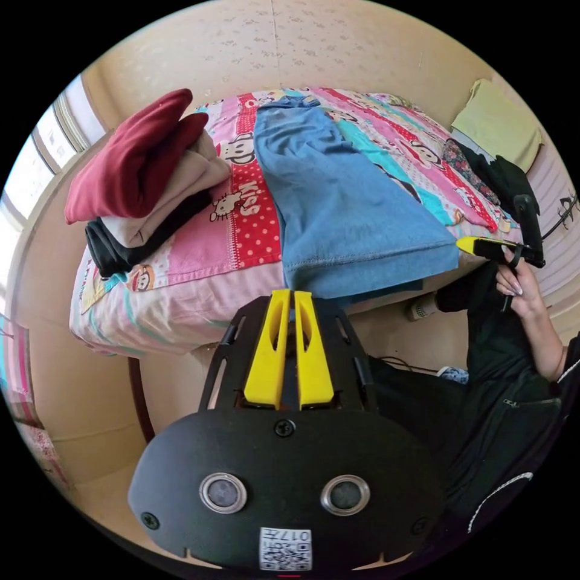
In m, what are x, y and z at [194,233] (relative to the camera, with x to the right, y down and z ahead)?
(-0.205, -0.133, 0.314)

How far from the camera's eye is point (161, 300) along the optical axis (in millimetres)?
281

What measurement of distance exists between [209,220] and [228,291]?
0.555 ft

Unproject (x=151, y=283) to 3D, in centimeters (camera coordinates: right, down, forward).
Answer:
(-28.5, -2.6, 27.8)

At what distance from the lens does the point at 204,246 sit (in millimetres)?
299

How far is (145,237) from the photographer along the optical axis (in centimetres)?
27.6

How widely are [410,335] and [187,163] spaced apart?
131.2 cm

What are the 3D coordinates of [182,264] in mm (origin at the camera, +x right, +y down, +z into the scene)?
(-210, -62, 288)

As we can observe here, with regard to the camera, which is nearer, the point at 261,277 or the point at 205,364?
the point at 261,277

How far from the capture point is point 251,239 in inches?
11.79

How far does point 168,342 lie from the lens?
0.40 metres

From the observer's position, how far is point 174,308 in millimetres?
290

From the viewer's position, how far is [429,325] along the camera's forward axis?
3.094 feet

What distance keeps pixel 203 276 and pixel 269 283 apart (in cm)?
12.2

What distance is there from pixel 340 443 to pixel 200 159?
432 mm

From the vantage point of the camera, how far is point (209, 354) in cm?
100.6

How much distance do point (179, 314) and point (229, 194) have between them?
29.8 cm

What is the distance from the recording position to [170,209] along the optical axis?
0.931 feet

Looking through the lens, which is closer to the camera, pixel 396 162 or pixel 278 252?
pixel 278 252

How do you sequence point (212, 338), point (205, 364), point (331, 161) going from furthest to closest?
1. point (205, 364)
2. point (212, 338)
3. point (331, 161)

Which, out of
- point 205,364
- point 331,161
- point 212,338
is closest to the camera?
point 331,161

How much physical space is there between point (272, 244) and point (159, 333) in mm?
340
